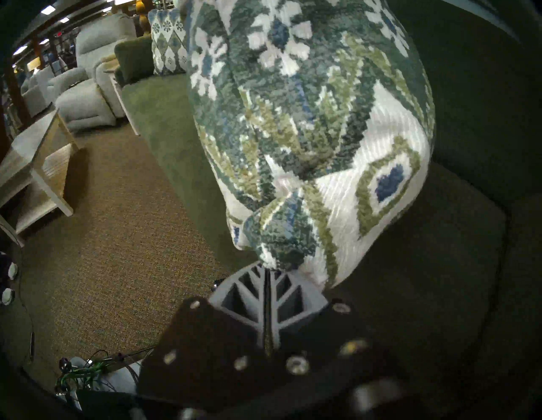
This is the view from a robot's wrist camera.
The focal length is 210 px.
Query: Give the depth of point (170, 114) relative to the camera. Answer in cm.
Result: I'd estimate 71.2 cm.
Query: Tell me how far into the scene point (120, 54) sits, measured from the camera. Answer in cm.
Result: About 99.4 cm from the camera.
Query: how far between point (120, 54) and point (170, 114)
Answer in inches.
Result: Approximately 32.6 in.
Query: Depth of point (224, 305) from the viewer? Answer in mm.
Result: 83 mm from the camera.
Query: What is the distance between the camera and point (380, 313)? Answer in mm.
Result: I'd estimate 266 mm.
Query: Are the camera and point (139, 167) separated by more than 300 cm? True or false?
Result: False.
